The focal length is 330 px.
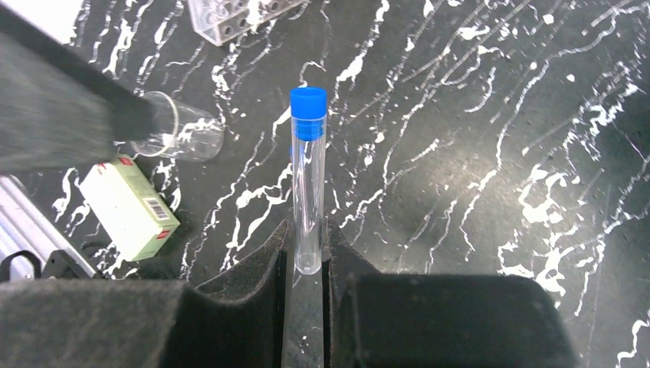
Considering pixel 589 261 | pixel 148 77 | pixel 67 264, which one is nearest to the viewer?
pixel 589 261

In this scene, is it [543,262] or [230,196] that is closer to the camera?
[543,262]

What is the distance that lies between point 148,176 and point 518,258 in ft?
1.247

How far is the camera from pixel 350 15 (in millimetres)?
304

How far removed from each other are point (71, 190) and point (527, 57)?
0.525m

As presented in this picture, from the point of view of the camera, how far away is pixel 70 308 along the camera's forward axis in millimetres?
32

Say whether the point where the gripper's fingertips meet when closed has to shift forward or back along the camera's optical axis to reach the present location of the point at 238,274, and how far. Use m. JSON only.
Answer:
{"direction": "back", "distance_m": 0.065}

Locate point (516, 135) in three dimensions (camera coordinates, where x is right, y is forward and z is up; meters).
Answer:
(0.147, 0.254, 0.040)

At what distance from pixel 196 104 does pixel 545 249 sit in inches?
13.90

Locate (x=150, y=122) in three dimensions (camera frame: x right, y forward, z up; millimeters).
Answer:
(-71, 134, 26)

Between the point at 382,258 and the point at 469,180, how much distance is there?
96 mm

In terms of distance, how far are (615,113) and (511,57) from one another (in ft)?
0.268

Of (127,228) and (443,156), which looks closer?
(443,156)

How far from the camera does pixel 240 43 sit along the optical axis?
34.5 cm

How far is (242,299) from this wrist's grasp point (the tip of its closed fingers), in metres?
0.095

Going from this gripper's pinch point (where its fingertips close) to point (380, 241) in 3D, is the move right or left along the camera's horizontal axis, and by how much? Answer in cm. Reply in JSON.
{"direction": "right", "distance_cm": 5.5}

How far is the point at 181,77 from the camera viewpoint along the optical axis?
1.213 ft

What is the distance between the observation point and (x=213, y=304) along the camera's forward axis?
0.043 m

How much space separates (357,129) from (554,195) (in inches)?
6.36

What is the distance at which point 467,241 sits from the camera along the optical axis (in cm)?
26.3

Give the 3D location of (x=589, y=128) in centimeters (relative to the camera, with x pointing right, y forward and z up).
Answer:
(19.1, 23.8, 4.3)

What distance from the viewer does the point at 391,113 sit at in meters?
0.288

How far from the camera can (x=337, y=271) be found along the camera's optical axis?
0.278 feet

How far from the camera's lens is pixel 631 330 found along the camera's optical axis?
8.88 inches

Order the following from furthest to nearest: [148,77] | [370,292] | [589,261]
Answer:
1. [148,77]
2. [589,261]
3. [370,292]

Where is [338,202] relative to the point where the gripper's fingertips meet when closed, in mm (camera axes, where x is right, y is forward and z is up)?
(19, 152, 4)

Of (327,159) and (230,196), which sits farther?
(230,196)
